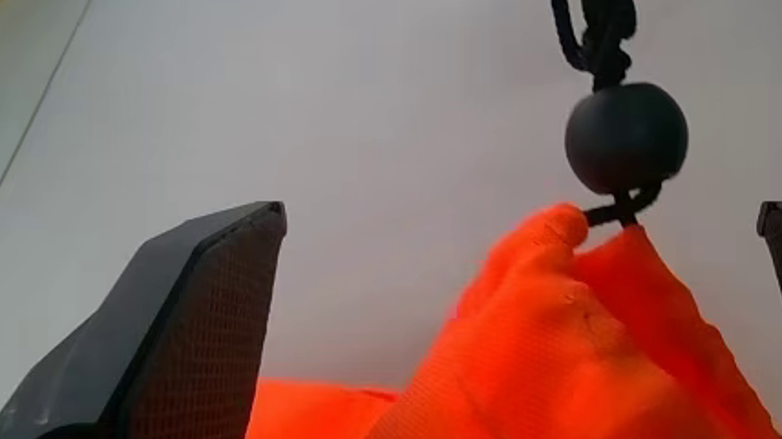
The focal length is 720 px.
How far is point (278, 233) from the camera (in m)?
0.100
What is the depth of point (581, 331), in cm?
9.4
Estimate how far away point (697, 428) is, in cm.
8.7
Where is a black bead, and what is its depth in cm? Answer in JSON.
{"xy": [625, 130], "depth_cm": 9.8}
